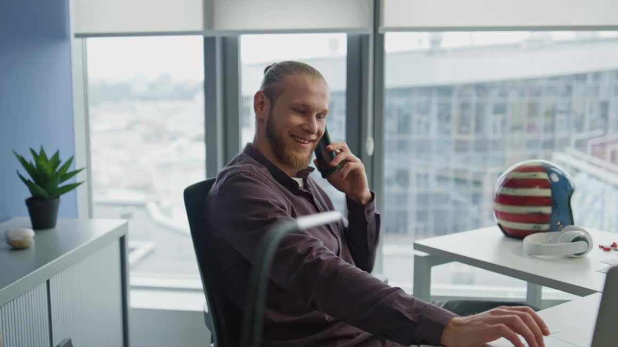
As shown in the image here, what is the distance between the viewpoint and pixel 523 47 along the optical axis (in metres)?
2.82

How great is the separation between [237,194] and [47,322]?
0.81 meters

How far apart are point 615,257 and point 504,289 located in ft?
4.19

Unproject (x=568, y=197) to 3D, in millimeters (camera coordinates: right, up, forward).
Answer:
(924, -85, 2007)

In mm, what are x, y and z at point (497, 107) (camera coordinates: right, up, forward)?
(964, 341, 2879)

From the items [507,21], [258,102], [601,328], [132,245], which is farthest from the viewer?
[132,245]

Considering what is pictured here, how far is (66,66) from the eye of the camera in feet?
8.96

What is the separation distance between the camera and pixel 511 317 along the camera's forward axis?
1.02 metres

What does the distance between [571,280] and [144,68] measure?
2311mm

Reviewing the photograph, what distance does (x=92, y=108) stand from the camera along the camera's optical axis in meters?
3.03

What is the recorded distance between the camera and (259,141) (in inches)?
64.4

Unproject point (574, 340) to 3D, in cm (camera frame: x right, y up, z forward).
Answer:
(52, -33, 110)

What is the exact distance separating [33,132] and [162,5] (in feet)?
2.84

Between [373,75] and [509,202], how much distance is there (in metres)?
1.07

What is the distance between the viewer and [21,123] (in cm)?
232

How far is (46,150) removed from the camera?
2.55 m

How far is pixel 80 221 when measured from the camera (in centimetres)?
222

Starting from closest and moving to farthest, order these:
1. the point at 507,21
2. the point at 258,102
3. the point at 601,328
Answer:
the point at 601,328 → the point at 258,102 → the point at 507,21

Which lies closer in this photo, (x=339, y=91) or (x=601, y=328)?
(x=601, y=328)

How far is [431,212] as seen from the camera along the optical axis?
3.02 meters

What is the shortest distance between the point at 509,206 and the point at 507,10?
104 cm

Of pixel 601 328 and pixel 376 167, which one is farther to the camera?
pixel 376 167

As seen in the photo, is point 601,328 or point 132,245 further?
point 132,245
